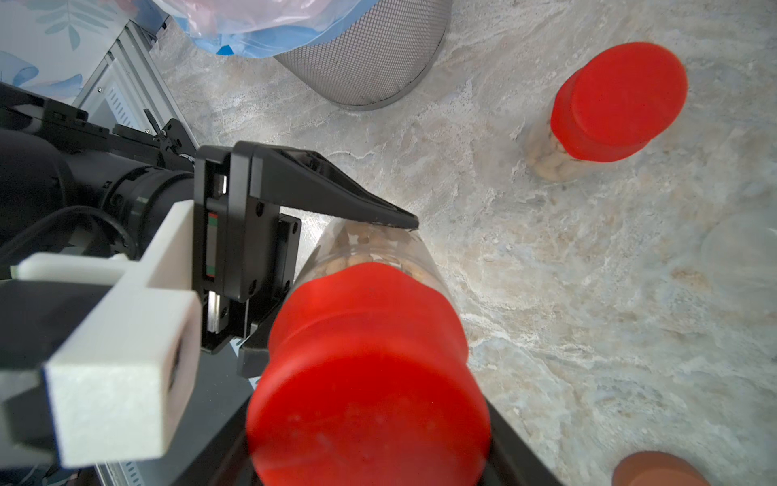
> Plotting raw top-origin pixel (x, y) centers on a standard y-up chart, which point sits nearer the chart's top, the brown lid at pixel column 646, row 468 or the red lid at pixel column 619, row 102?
the brown lid
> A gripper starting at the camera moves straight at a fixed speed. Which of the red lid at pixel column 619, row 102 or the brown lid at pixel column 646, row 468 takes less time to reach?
the red lid
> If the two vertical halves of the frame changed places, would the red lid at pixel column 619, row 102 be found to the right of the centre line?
no
